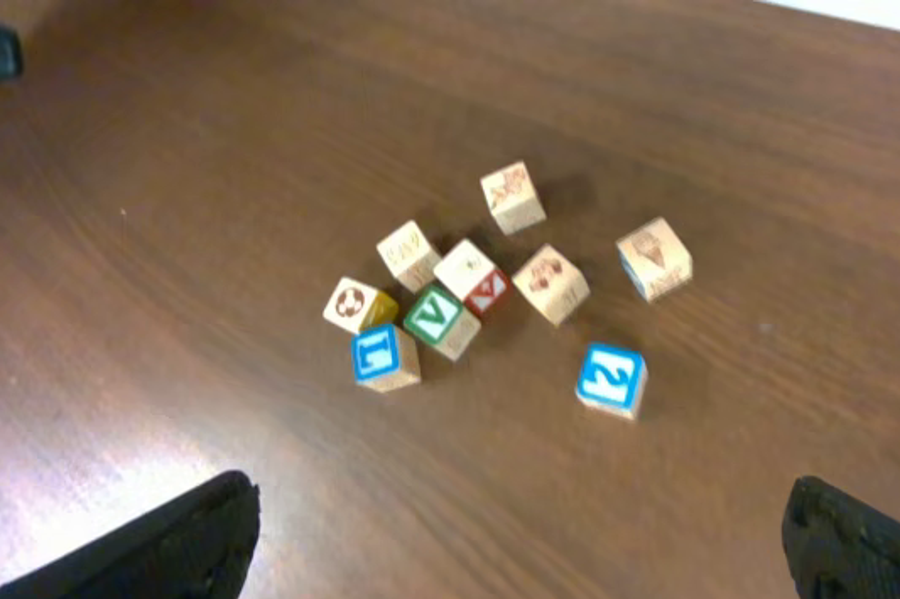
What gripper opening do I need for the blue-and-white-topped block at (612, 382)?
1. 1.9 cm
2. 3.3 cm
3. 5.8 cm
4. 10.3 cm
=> 2
